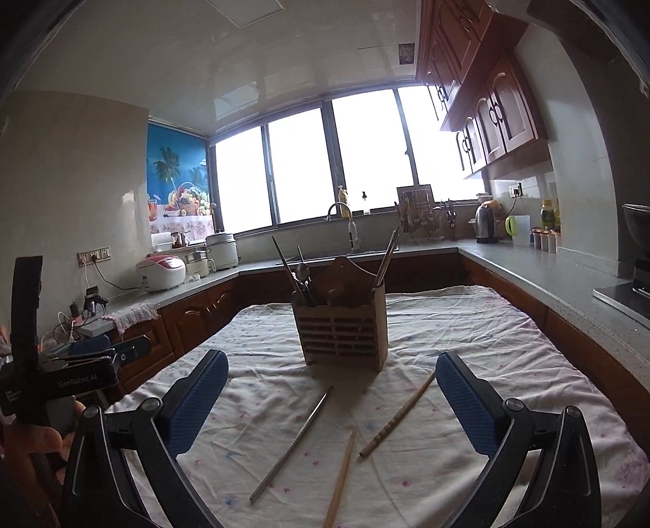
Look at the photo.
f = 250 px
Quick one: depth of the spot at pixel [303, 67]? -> 1.42m or so.
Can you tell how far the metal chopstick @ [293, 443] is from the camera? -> Roughly 0.25m.
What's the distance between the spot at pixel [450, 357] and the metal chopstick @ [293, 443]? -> Roughly 0.24m in a straight line.
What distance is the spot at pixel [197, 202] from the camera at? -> Maybe 2.16m.
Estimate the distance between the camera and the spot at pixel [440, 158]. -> Estimated at 1.83m.
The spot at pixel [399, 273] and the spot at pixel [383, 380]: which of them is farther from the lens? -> That's the spot at pixel [399, 273].
